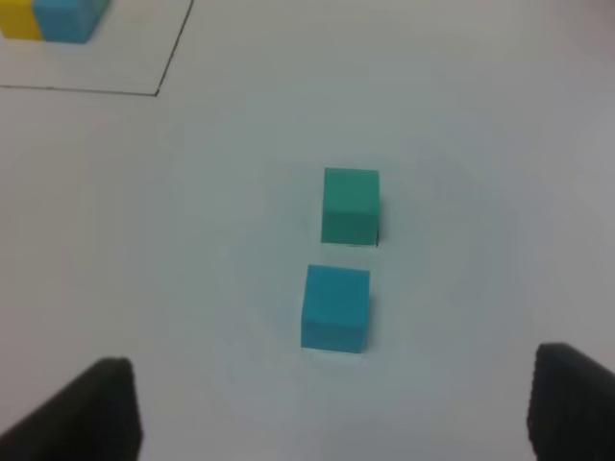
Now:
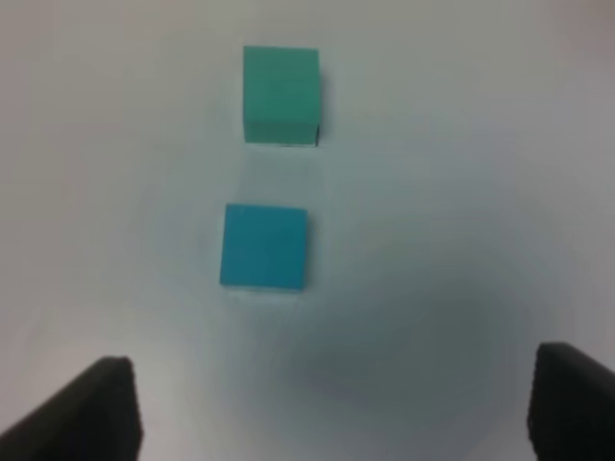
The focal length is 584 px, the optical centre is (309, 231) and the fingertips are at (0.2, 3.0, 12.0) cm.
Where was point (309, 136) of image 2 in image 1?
[371, 236]
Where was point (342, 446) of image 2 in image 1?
out of view
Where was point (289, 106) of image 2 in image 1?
[357, 205]
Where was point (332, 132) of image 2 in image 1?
[389, 237]
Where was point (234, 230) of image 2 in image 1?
[314, 283]
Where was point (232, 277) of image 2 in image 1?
[311, 316]
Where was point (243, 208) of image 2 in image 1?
[321, 269]
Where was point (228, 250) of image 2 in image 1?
[309, 296]
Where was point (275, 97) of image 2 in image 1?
[346, 199]
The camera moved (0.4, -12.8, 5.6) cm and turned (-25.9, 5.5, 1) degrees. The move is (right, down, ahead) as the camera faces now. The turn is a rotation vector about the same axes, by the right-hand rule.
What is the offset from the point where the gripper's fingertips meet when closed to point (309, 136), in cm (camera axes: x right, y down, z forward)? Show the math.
Match in image 1: (371, 236)
Lens distortion: small
Without the rotation = (371, 236) rotated by (25.9, -5.5, -1) degrees = (315, -47)
Parallax in y = -47 - 136 = -183 px
Pixels from centre = -47 - 231 = -278 px
Depth = (focal length × move down - pixels from centre × move ahead) / parallax = (584 × (-12.8) - (-278) × 5.6) / (-183) = (-7475.2 - (-1556.8)) / (-183) = -5918.4 / (-183) = 32.3 cm
Right of the camera = (x - centre x) × depth / focal length = (309 - 309) × 32.3 / 584 = 0.0 cm
Down from the camera = (y - centre y) × depth / focal length = (136 - 231) × 32.3 / 584 = -5.3 cm
From the fingertips = (right, down, depth) - fingertips = (0.0, -5.3, 32.3) - (0.2, 3.0, 12.0) = (-0.2, -8.3, 20.3) cm
Between the fingers? no
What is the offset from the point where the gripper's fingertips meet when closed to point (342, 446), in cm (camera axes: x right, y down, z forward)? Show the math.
Match in image 1: out of view, so can't triangulate
Depth ≈ 30.1 cm
Right of the camera = (x - centre x) × depth / focal length = (342 - 309) × 30.1 / 584 = 1.7 cm
Down from the camera = (y - centre y) × depth / focal length = (446 - 231) × 30.1 / 584 = 11.1 cm
From the fingertips = (right, down, depth) - fingertips = (1.7, 11.1, 30.1) - (0.2, 3.0, 12.0) = (1.5, 8.1, 18.1) cm
Between the fingers? no
